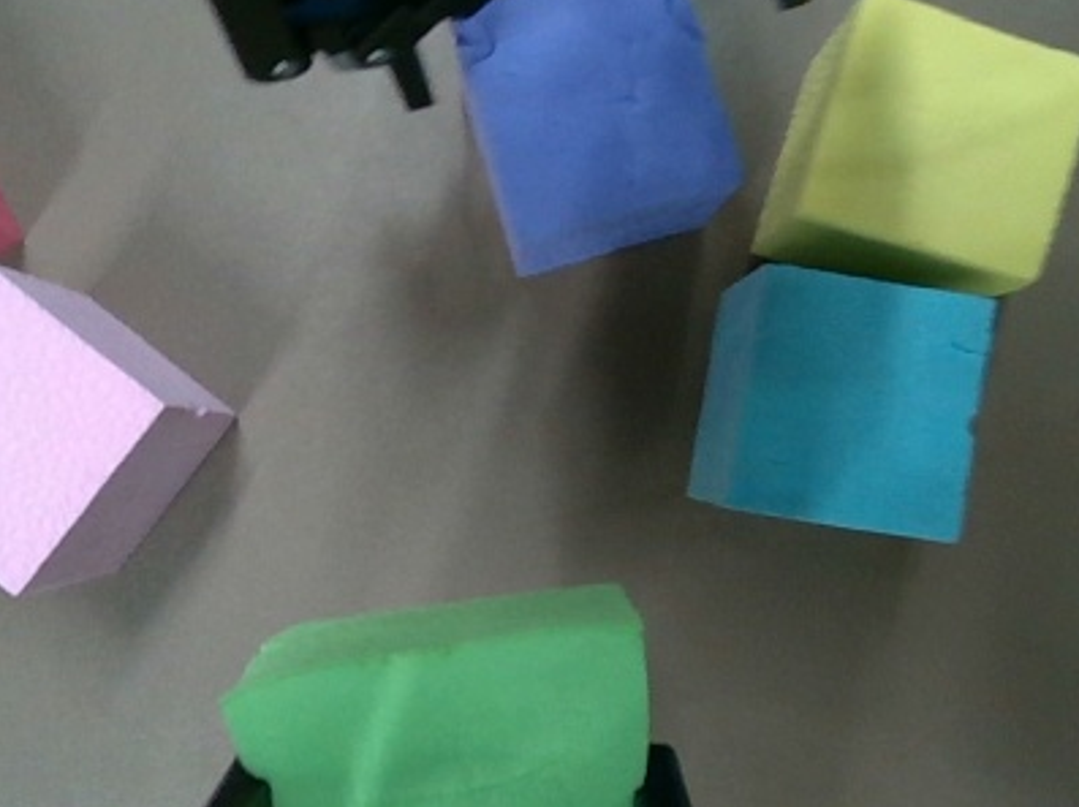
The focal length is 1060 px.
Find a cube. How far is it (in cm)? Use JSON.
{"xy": [930, 153], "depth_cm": 25.9}
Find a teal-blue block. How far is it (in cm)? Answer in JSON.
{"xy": [846, 379], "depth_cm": 25.9}
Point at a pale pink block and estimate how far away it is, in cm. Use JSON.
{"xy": [36, 433], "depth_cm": 25.7}
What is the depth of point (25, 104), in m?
0.321
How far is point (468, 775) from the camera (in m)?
0.137
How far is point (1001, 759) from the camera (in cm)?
31.4
